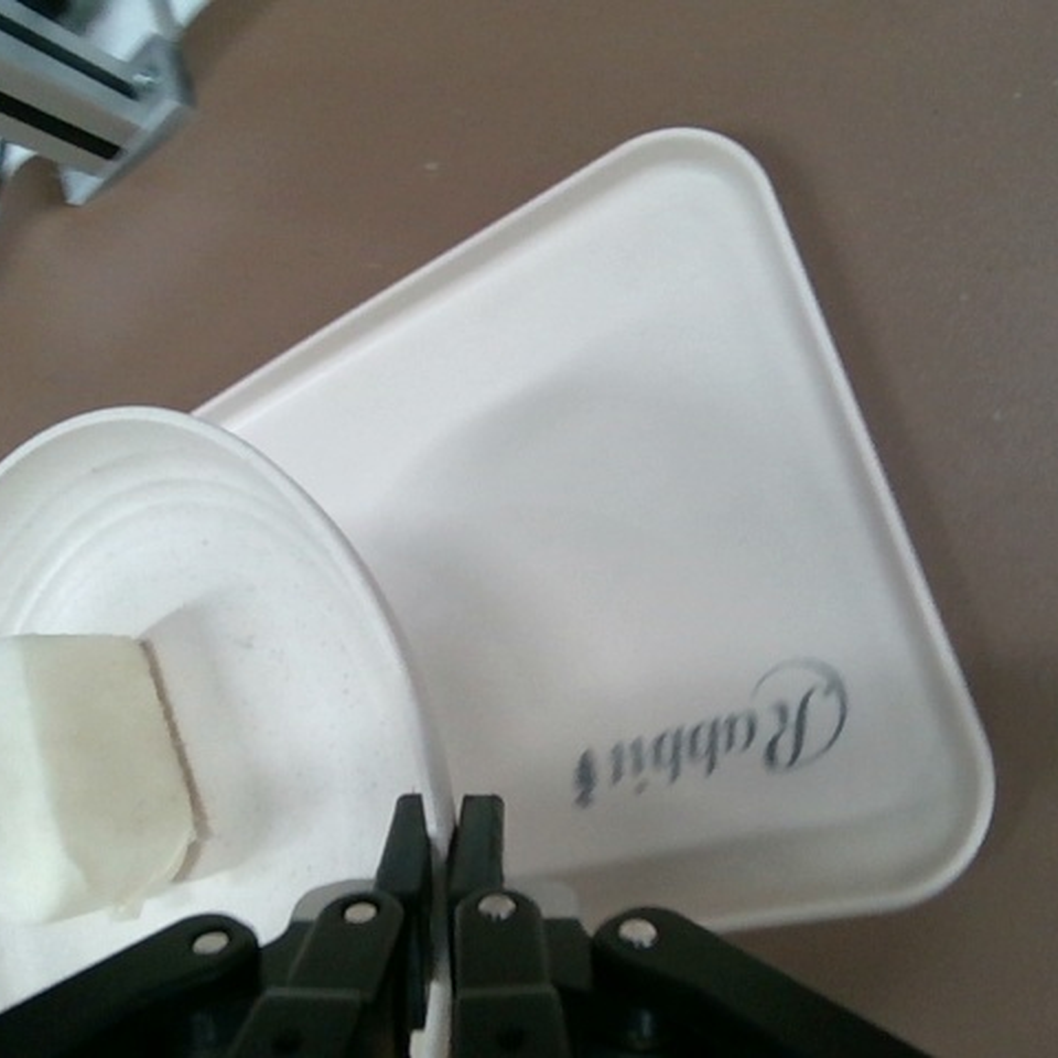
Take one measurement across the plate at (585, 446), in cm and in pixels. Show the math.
True span ~ 24.1 cm
Edge pixels: (454, 249), (863, 911)
Span in pixels = sqrt((863 - 454)**2 + (911 - 249)**2) = 778 px
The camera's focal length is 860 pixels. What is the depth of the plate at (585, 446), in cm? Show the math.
Depth = focal length * true span / span in pixels = 860 * 24.1 / 778 = 26.6 cm
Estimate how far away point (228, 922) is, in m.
0.11
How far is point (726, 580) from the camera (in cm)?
25.1
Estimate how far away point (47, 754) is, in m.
0.18
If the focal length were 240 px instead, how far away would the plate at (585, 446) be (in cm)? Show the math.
Depth = focal length * true span / span in pixels = 240 * 24.1 / 778 = 7.4 cm
